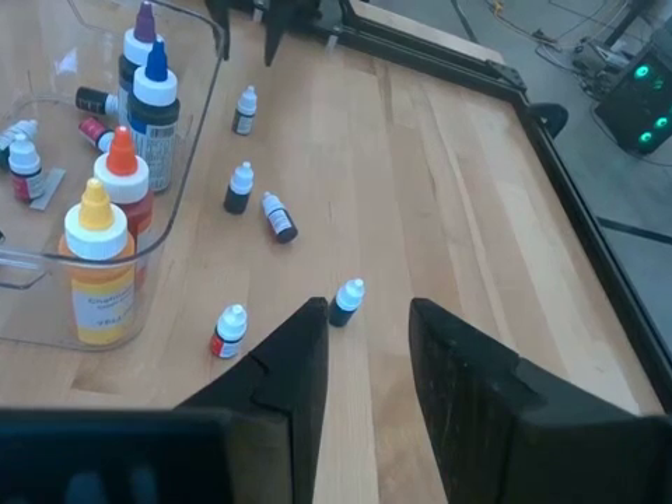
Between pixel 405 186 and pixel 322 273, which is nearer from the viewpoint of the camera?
pixel 322 273

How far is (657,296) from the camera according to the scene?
2.13 m

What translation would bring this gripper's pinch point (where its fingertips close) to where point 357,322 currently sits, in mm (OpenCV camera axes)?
(9, 35, 239)

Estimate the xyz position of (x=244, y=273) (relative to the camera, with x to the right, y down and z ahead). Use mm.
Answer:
(-69, 16, 340)

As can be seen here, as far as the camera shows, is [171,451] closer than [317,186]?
Yes

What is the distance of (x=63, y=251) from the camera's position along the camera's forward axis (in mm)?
206

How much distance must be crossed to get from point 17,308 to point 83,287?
0.09 metres

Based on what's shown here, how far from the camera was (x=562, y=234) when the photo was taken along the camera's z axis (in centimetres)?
53.4

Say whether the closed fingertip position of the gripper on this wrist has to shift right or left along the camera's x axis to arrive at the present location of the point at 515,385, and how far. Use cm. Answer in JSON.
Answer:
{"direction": "right", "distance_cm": 1.8}

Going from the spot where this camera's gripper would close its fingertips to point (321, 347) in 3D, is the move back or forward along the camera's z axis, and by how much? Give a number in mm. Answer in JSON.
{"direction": "back", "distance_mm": 19}

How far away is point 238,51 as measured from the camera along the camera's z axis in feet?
1.76

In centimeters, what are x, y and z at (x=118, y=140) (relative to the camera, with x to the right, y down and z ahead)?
(-10.8, -5.5, 22.3)

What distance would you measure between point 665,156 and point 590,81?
0.81 metres

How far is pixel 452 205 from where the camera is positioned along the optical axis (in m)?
0.49

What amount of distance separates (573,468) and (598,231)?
57.3 centimetres

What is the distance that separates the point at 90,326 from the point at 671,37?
4.16 metres

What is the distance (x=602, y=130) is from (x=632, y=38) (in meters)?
1.04

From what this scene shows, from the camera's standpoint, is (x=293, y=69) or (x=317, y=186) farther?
(x=293, y=69)

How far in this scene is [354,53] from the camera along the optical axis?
2.111ft

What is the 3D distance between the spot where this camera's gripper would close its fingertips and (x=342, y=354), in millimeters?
222

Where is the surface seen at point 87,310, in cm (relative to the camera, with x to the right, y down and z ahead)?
(-12.8, 3.0, 23.0)

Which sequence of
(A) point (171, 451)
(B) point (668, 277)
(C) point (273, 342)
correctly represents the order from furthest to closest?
(B) point (668, 277)
(C) point (273, 342)
(A) point (171, 451)

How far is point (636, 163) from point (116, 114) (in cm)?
350.4

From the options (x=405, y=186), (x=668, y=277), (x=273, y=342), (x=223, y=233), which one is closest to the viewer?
(x=273, y=342)

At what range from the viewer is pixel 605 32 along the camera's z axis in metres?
3.72

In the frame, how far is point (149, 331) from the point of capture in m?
0.29

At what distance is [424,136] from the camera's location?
0.56 m
